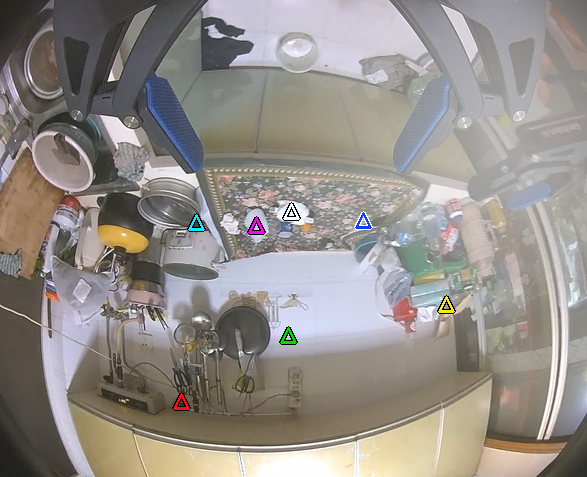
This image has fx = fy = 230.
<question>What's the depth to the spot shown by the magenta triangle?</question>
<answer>746 millimeters</answer>
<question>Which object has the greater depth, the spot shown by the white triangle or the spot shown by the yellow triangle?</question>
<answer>the spot shown by the yellow triangle</answer>
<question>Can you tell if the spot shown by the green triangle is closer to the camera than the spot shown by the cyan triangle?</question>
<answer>no</answer>
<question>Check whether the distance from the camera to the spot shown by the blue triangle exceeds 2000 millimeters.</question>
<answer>no</answer>
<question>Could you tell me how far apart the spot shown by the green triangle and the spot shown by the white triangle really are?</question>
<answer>557 millimeters</answer>
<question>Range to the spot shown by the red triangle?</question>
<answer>649 millimeters</answer>
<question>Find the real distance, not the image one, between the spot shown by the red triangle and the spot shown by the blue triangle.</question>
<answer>1096 millimeters</answer>
